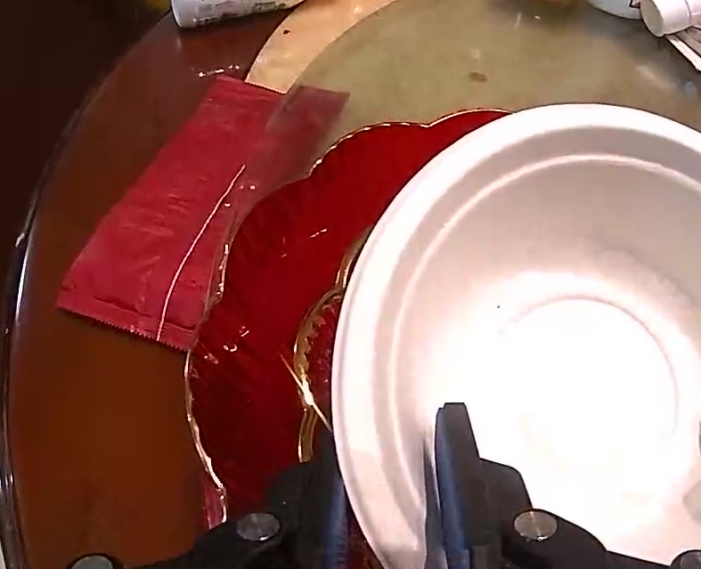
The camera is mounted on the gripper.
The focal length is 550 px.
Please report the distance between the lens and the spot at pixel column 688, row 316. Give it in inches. ~5.6 inches
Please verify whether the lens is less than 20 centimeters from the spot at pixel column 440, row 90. no
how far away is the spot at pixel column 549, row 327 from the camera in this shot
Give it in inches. ~5.8 inches
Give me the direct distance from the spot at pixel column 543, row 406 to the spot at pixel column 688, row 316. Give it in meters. ~0.053 meters
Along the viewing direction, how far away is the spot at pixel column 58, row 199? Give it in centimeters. ~27.5 centimeters
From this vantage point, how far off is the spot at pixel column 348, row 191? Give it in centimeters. ~17.4 centimeters
